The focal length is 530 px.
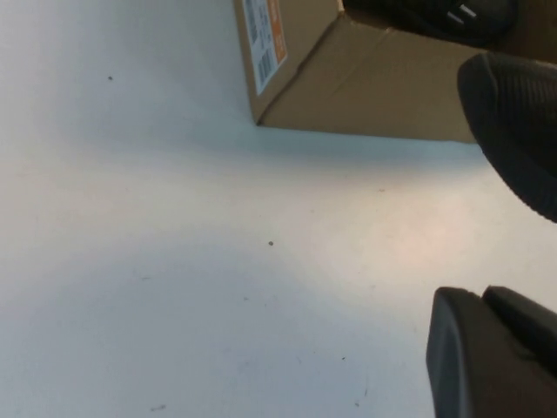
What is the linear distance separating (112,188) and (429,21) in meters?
0.302

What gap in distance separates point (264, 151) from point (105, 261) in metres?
0.147

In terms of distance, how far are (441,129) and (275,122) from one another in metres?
0.159

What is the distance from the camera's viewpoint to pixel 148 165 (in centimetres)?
35.9

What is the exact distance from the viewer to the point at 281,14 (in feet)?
1.186

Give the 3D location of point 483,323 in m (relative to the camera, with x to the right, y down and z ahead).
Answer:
(0.036, 0.018, 0.093)

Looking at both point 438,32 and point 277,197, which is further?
point 438,32

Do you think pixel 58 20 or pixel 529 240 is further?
pixel 529 240

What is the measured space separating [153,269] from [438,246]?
9.58 inches

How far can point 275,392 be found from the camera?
342 millimetres

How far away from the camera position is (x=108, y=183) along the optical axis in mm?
342

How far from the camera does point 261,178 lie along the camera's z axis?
39.5 centimetres

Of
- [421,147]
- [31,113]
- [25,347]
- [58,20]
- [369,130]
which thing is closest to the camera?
[25,347]

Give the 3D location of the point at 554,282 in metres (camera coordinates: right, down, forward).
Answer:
(0.261, 0.058, 0.498)

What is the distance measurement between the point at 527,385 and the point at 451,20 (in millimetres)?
460

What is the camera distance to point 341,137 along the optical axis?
445 millimetres

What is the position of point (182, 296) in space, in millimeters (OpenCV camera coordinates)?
(-59, 48, 337)

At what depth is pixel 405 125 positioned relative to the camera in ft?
1.468

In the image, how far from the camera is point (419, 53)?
1.120ft

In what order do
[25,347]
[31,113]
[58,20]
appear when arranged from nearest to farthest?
[25,347] → [31,113] → [58,20]

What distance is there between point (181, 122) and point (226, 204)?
0.068 metres

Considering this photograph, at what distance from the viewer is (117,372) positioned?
0.305m
